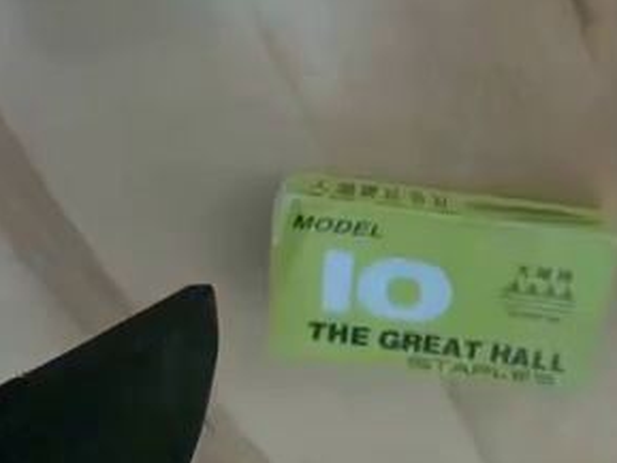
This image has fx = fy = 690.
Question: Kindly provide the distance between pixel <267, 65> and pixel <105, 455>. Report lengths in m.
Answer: Approximately 0.058 m

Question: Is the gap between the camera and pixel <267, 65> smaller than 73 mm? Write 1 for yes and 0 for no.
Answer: 0

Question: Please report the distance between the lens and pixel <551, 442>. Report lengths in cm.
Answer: Approximately 12.6 cm

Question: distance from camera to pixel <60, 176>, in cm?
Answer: Approximately 11.8 cm

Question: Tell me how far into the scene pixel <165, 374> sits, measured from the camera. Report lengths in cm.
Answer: Approximately 9.0 cm

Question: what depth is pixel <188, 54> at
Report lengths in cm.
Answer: Approximately 10.7 cm

